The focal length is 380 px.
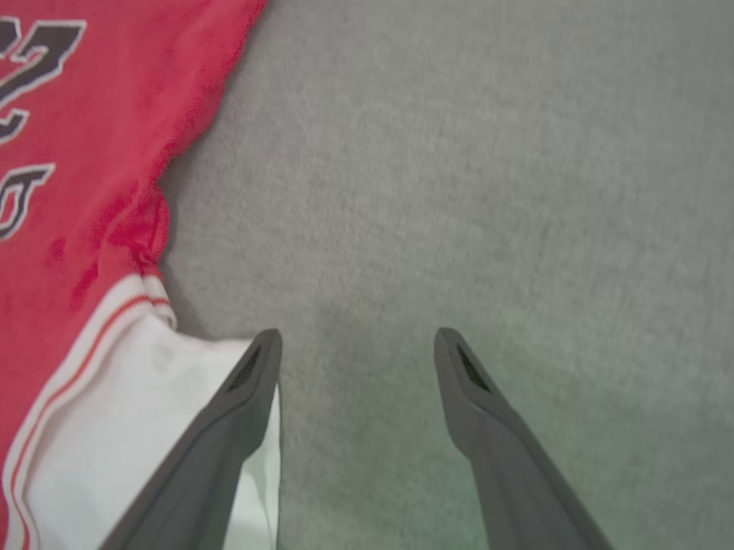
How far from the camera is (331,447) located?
13.0 centimetres

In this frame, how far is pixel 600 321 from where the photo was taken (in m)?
0.131

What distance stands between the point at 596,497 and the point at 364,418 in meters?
0.076

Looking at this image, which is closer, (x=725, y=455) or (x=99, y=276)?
(x=725, y=455)

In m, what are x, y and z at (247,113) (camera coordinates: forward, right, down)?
(0.165, -0.053, -0.072)

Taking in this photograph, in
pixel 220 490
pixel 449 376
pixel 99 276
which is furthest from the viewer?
pixel 99 276

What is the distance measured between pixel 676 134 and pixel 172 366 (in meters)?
0.211

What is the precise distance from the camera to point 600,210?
14.2 centimetres

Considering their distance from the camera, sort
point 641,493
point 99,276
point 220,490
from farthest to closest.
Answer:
point 99,276
point 641,493
point 220,490

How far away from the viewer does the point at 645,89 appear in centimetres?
15.6

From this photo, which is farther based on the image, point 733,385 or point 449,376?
point 733,385

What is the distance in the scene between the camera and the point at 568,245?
139 millimetres

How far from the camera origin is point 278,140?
0.160 metres

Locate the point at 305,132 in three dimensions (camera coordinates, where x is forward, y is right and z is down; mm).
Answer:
(160, -26, -61)

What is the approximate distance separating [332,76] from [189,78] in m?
0.065

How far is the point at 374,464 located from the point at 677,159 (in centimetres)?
16.0

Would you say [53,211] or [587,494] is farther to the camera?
[53,211]

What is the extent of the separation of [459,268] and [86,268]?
0.492ft

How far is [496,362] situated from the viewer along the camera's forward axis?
130 millimetres

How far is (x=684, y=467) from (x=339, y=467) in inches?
4.30

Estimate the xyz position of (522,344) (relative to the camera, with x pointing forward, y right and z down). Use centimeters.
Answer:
(13.1, 5.3, 2.4)

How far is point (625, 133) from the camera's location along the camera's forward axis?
0.493ft

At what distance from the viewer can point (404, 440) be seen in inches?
5.04
